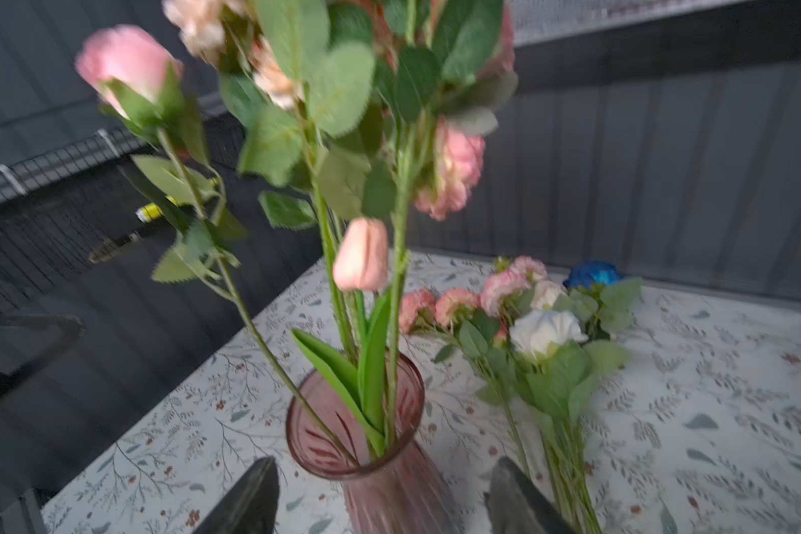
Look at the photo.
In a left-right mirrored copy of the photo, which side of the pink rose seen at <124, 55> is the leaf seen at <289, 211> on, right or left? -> left
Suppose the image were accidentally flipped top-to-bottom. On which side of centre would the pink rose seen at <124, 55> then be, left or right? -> left
